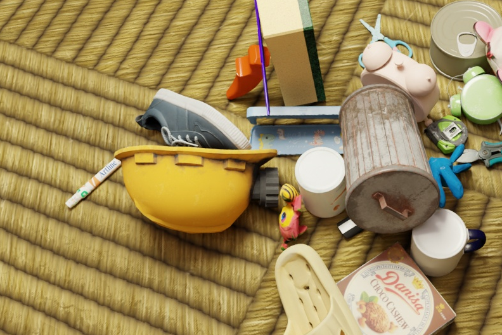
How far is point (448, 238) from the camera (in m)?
0.847
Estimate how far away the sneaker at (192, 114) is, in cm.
101.6
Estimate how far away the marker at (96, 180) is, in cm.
104.2
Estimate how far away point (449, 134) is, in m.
0.978
